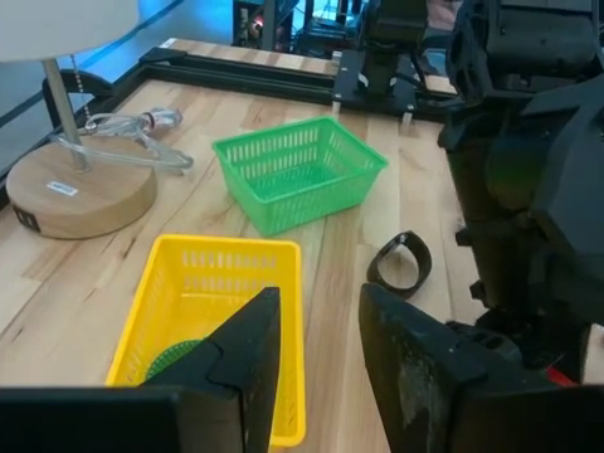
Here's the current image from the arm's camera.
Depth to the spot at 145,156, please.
437 millimetres
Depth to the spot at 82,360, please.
291 millimetres
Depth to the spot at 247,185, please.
380 millimetres
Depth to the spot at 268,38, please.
2011 millimetres
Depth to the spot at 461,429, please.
58 millimetres
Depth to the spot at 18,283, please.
335 millimetres
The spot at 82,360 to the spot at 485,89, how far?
315 millimetres
